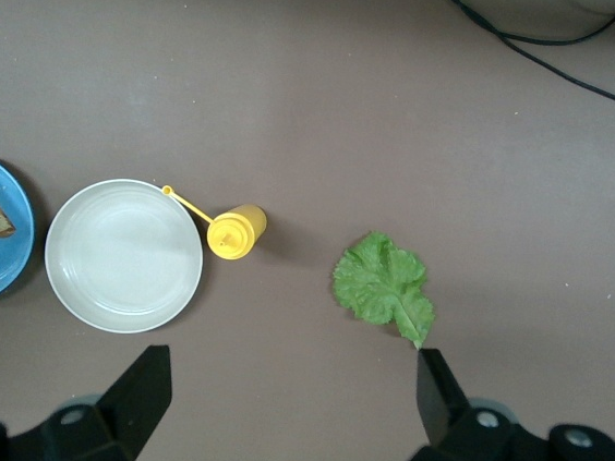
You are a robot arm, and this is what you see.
> what is distance of the lettuce @ <385, 286> to the camera
Round it.
22 in
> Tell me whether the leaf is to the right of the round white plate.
Yes, the leaf is to the right of the white plate.
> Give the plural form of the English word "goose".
Geese
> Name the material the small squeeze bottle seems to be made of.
Plastic
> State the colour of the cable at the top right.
Black
> Do I correct left or right to get aligned with the lettuce @ <385, 286>?
right
